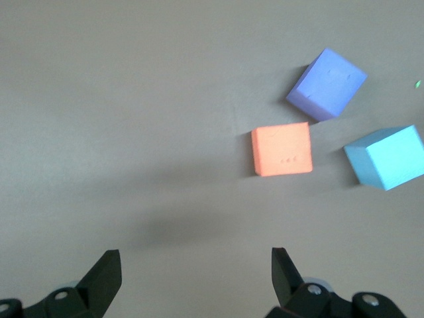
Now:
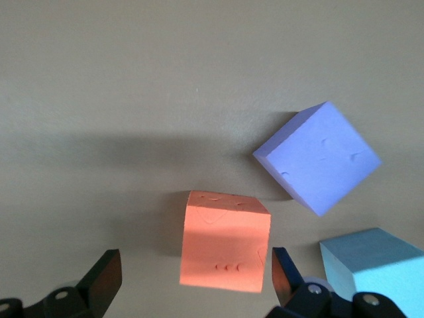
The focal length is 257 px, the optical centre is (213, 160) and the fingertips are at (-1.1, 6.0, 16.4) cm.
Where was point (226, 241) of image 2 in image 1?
[284, 144]
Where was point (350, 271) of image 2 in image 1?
[364, 147]
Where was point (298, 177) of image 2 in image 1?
[318, 96]
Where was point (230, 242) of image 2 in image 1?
[286, 144]
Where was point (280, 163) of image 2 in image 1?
[305, 91]
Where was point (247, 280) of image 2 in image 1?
[302, 165]
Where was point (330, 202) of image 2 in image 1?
[341, 107]
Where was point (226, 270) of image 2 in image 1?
[288, 162]
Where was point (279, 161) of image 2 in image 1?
[305, 90]
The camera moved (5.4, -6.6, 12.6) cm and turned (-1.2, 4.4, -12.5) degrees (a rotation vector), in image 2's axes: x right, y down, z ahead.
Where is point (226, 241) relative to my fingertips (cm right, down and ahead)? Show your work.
Same point in image 1: (284, 144)
Lens distortion: small
Corrected for the turn = (284, 144) rotated by (1.2, -4.4, 12.5) degrees = (266, 152)
Shift in y = 152 − 241 = -89 px
Pixels from centre = 152 − 160 = -8 px
Depth = (focal length × move down − pixels from centre × move ahead) / shift = (257 × (-6.6) − (-8) × 12.6) / (-89) = (-1696.2 − (-100.8)) / (-89) = -1595.4 / (-89) = 17.9 cm
Right of the camera = (x − centre x) × depth / focal length = (226 − 213) × 17.9 / 257 = 0.9 cm
Down from the camera = (y − centre y) × depth / focal length = (241 − 160) × 17.9 / 257 = 5.6 cm
From the fingertips = (right, down, depth) − fingertips = (0.9, 5.6, 17.9) − (-1.1, 6.0, 16.4) = (2.0, -0.4, 1.5) cm
Would the fingertips close on that exact spot? no
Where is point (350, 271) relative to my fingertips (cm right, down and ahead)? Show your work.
Same point in image 1: (364, 147)
Lens distortion: small
Corrected for the turn = (364, 147) rotated by (1.2, -4.4, 12.5) degrees = (339, 172)
Shift in y = 172 − 271 = -99 px
Pixels from centre = 172 − 160 = 12 px
Depth = (focal length × move down − pixels from centre × move ahead) / shift = (257 × (-6.6) − 12 × 12.6) / (-99) = (-1696.2 − 151.2) / (-99) = -1847.4 / (-99) = 18.7 cm
Right of the camera ≈ 10.1 cm
Down from the camera ≈ 8.2 cm
From the fingertips = (right, down, depth) − fingertips = (10.1, 8.2, 18.7) − (-1.1, 6.0, 16.4) = (11.2, 2.2, 2.3) cm
Would the fingertips close on that exact spot? no
